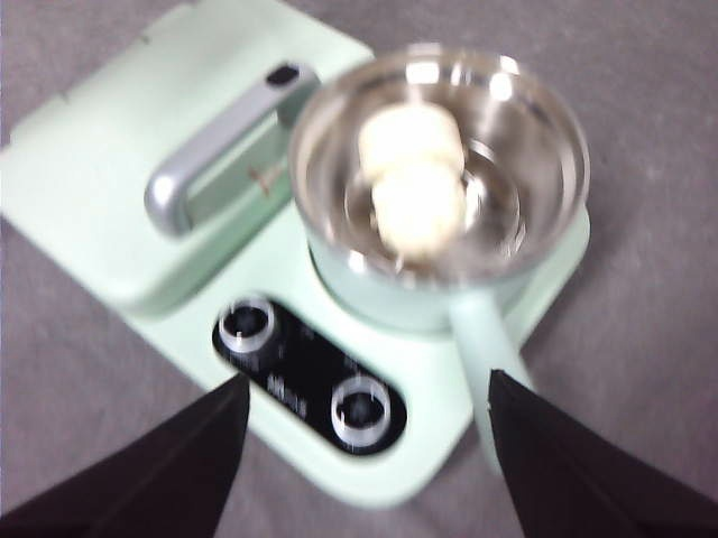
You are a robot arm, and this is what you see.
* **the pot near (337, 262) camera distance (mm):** 257
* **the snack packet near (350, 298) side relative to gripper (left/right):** Not in view.
